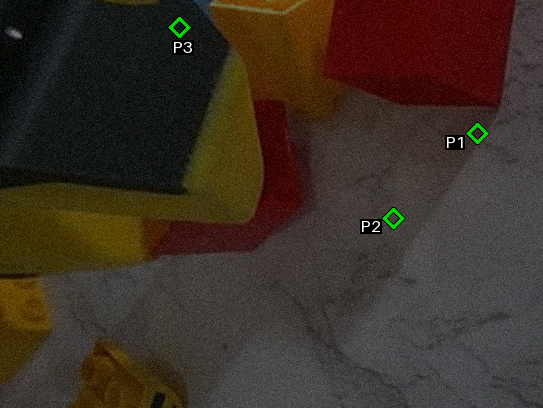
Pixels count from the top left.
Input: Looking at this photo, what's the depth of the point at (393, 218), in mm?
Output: ~207mm.
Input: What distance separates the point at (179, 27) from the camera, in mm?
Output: ~170mm.
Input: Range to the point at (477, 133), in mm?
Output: ~190mm.
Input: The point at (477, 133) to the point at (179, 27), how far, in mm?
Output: ~75mm.
